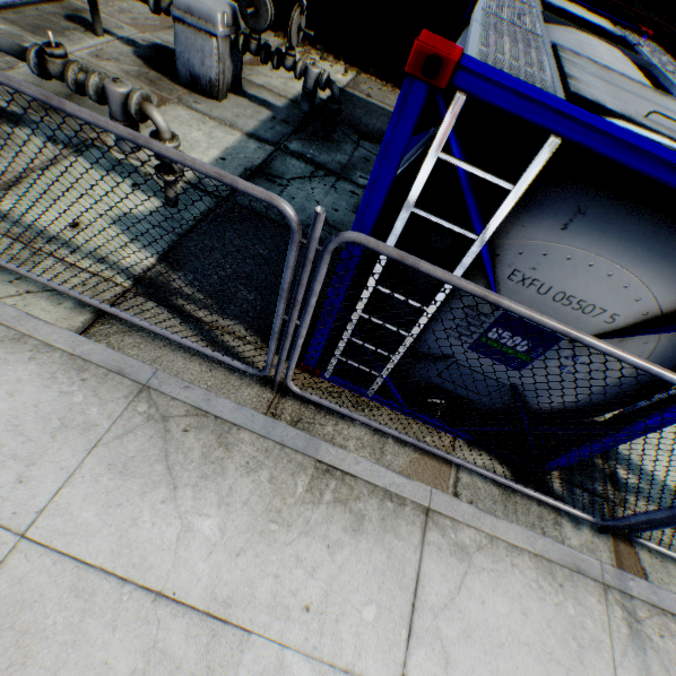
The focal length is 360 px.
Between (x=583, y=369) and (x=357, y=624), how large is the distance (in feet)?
8.64

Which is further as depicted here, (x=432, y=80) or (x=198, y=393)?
(x=198, y=393)

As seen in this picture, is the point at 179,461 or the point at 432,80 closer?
the point at 432,80

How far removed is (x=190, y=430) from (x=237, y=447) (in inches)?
17.9

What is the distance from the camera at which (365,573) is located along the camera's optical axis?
3045 millimetres

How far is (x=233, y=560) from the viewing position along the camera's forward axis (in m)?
2.87

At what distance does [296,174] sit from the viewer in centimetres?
613

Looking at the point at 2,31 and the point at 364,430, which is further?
the point at 2,31

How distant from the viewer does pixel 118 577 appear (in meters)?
2.65

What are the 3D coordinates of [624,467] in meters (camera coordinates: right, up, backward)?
(3.51, -1.58, -4.37)

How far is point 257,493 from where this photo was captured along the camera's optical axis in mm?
3181

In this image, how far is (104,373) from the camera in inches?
135

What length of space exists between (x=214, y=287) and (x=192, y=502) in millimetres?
2359

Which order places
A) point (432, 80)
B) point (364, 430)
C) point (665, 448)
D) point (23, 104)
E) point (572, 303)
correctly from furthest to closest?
1. point (23, 104)
2. point (665, 448)
3. point (364, 430)
4. point (572, 303)
5. point (432, 80)

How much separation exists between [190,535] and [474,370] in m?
2.67

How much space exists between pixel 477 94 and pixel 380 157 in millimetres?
568

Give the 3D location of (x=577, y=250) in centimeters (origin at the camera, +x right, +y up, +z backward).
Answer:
(146, 54, -217)

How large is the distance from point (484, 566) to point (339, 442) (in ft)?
5.63

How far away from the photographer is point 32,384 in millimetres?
3218

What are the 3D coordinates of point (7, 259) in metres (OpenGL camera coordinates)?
(-3.45, 0.82, -3.84)

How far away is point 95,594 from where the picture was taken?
8.42 feet

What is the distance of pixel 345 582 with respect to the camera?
2971 millimetres

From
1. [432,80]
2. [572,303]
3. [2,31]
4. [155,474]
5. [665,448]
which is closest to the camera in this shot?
[432,80]
